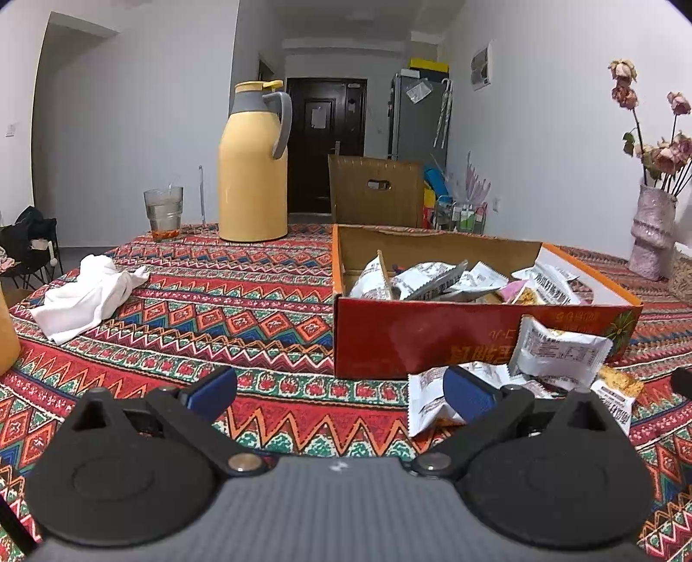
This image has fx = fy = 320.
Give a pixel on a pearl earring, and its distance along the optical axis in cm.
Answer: I'd need a view that shows the pearl earring, and this one doesn't.
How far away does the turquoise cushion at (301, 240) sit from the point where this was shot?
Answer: The camera can't see the turquoise cushion from here.
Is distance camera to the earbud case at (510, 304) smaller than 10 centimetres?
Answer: I'd need a view that shows the earbud case, and this one doesn't.
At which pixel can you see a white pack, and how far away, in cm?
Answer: (558, 352), 20.6 centimetres
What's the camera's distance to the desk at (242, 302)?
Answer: About 35.1 centimetres.
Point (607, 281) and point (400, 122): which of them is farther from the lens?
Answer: Point (400, 122) is farther.
